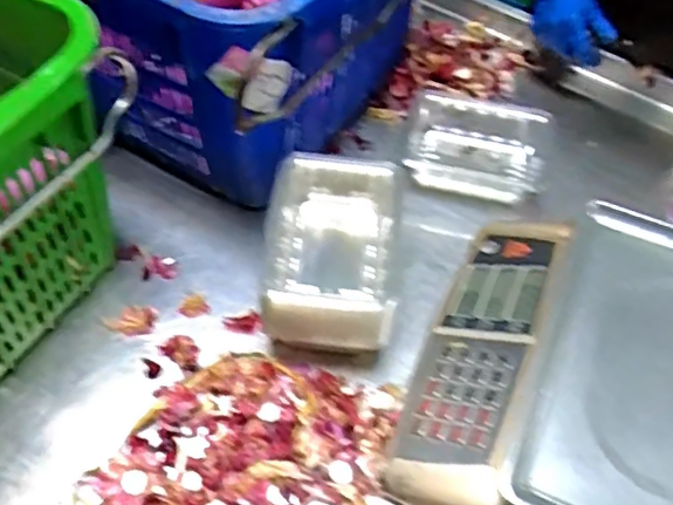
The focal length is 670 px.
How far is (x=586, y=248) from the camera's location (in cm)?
63.9

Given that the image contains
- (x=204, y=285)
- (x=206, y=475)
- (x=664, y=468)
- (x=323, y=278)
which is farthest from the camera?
(x=204, y=285)

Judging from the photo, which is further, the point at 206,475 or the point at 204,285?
the point at 204,285

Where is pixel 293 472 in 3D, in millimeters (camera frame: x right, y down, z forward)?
(-39, 199, 603)

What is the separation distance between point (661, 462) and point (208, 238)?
1.651 ft

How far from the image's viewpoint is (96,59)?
52.4 cm

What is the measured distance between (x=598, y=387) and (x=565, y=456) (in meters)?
0.071

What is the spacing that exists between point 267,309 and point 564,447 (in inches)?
10.91

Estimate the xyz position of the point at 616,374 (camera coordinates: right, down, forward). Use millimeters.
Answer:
(241, 105, 575)

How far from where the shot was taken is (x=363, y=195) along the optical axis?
726 mm

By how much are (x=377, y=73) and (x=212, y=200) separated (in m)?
0.272

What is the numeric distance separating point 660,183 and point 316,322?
1.757ft

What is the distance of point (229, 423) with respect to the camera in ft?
2.072

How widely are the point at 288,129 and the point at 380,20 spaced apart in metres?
0.153

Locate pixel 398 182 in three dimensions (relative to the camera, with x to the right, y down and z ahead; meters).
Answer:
(0.063, -0.071, 0.676)

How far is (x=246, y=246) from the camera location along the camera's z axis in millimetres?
755

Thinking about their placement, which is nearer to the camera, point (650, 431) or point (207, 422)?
point (650, 431)

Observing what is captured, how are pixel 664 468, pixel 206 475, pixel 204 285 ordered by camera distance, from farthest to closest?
pixel 204 285 → pixel 206 475 → pixel 664 468

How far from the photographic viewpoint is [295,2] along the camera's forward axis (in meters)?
0.552

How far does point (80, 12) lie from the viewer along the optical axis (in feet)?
1.757

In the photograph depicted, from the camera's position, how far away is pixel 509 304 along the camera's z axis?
668 mm

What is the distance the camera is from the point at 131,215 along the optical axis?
2.583 feet

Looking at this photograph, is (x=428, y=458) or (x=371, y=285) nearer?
(x=428, y=458)
